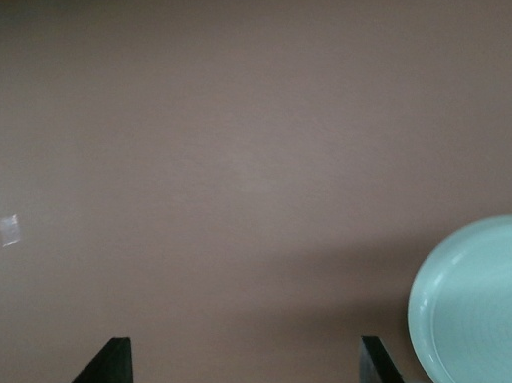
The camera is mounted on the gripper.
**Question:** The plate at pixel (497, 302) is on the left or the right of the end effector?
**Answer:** right

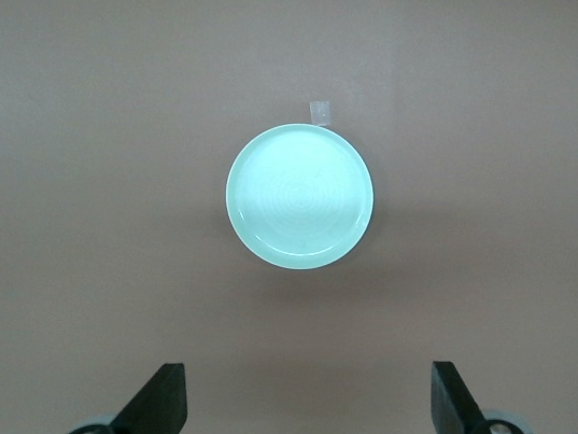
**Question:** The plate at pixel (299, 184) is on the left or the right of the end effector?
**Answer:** left

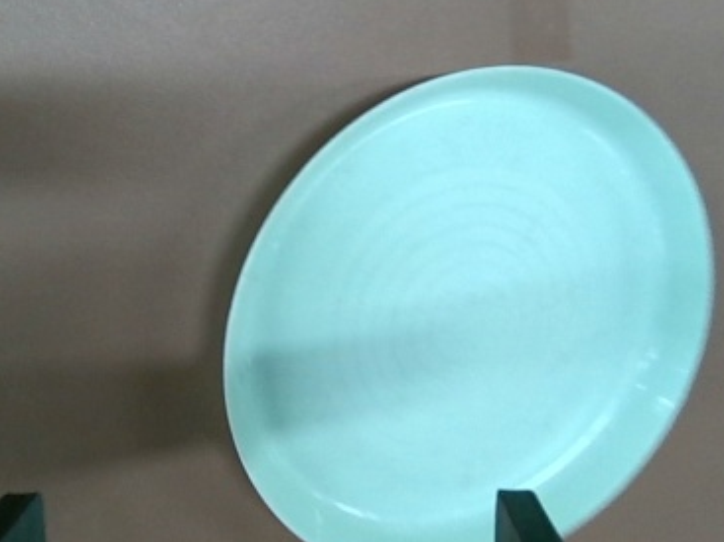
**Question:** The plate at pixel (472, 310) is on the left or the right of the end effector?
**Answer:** right

